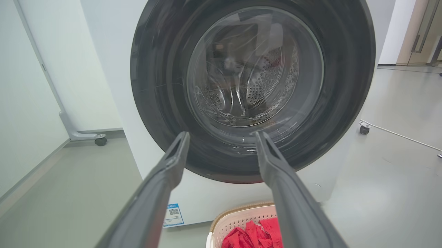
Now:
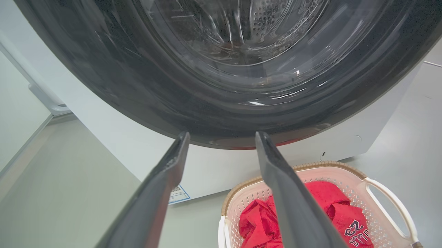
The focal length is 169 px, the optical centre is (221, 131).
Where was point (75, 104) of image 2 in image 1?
[131, 138]
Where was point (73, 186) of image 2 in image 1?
[79, 203]
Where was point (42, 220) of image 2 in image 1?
[45, 231]
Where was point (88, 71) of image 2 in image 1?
[151, 124]
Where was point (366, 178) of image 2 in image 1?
hidden
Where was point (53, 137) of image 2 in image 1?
[66, 158]
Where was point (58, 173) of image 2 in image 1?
[67, 190]
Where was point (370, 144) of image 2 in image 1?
[330, 194]
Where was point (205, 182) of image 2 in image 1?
[198, 208]
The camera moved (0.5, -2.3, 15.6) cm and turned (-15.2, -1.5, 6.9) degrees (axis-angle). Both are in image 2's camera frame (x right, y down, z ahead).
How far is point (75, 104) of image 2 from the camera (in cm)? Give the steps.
Match in image 1: (131, 138)
Lens distortion: too large to triangulate
Depth ≈ 22.7 cm
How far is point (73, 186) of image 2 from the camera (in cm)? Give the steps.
Match in image 1: (79, 203)
Lens distortion: too large to triangulate
Depth ≈ 60.6 cm
